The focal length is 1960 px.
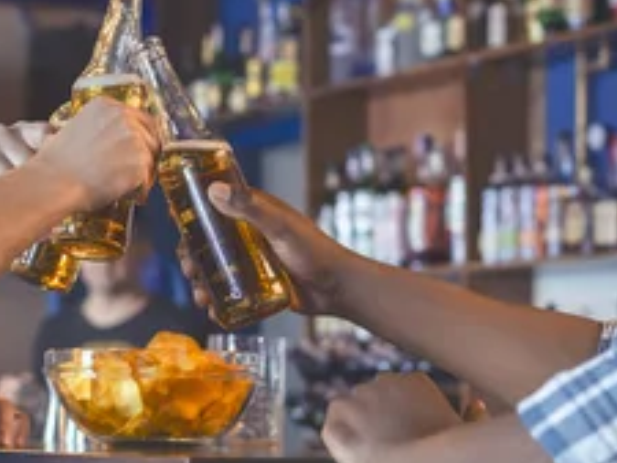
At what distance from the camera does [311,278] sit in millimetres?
1698

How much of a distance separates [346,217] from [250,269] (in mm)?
3837

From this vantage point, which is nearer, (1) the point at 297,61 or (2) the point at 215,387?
(2) the point at 215,387

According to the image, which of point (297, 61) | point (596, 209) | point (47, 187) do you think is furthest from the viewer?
point (297, 61)

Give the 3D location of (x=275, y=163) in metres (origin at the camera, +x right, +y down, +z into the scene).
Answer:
(-0.11, -0.23, 6.53)

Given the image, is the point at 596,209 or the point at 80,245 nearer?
the point at 80,245

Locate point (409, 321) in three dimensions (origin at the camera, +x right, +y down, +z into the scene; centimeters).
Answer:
(8, 7, 160)

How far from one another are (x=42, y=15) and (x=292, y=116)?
131 centimetres

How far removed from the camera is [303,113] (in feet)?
19.4

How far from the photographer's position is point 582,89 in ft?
16.5

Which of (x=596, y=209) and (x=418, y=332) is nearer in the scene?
(x=418, y=332)

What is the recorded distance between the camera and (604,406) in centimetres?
113

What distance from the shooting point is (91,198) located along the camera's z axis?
1582 millimetres

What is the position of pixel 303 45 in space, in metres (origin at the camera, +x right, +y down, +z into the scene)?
(-0.02, -0.56, 5.95)

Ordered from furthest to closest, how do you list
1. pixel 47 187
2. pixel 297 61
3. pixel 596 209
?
1. pixel 297 61
2. pixel 596 209
3. pixel 47 187

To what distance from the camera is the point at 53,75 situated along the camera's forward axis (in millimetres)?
7062

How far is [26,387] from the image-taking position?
3.55 m

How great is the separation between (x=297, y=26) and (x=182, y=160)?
4.33 meters

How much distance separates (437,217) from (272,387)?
331 cm

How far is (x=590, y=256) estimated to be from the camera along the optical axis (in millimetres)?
4679

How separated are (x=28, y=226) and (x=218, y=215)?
10.8 inches

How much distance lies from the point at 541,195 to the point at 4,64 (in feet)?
9.22

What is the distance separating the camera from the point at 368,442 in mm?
1306
